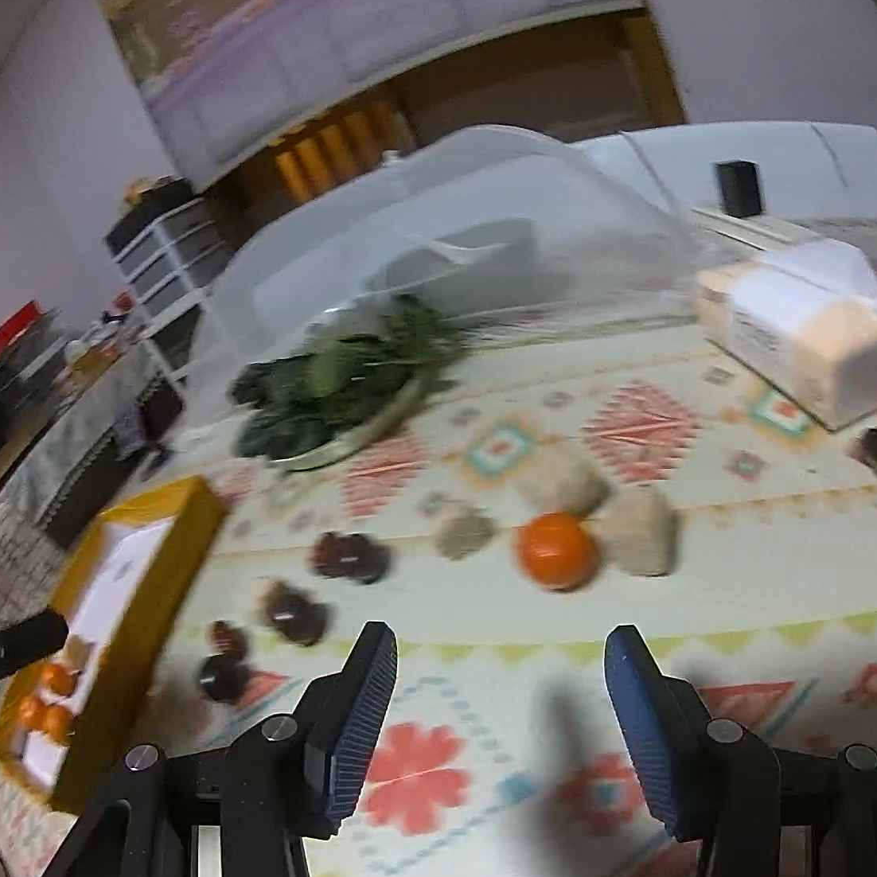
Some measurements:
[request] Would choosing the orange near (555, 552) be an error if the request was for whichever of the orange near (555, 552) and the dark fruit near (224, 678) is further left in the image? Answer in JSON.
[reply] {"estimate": "yes"}
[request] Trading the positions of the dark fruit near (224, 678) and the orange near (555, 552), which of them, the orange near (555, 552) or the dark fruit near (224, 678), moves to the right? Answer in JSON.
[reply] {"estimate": "the dark fruit"}
